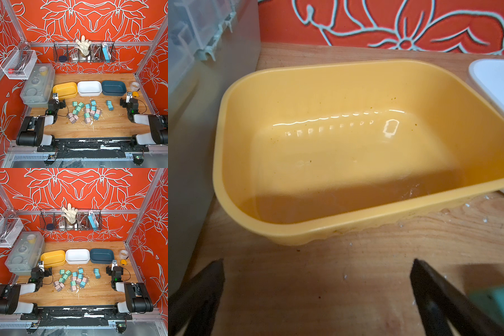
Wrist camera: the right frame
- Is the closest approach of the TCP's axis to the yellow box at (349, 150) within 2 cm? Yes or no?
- no
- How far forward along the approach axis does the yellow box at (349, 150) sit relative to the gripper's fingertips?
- 14 cm forward.
